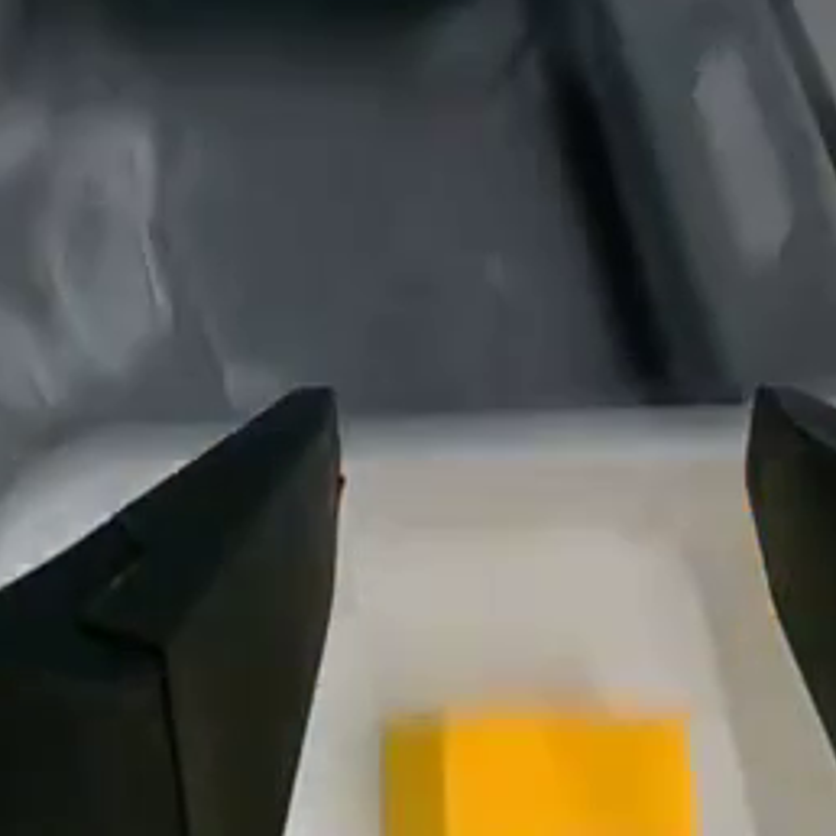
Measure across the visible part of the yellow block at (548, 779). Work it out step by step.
Real span ≈ 6.8 cm
Endpoints: (383, 779), (695, 779)
Apparent span = 695 - 383 = 312 px
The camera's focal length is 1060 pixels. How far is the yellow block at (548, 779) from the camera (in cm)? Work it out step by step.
Depth = focal length * real span / apparent span = 1060 * 6.8 / 312 = 23.1 cm
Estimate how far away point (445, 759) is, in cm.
21.5
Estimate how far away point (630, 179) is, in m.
0.316
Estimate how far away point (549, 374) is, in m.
0.299
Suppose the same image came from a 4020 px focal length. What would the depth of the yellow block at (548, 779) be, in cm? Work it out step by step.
Depth = focal length * real span / apparent span = 4020 * 6.8 / 312 = 87.6 cm
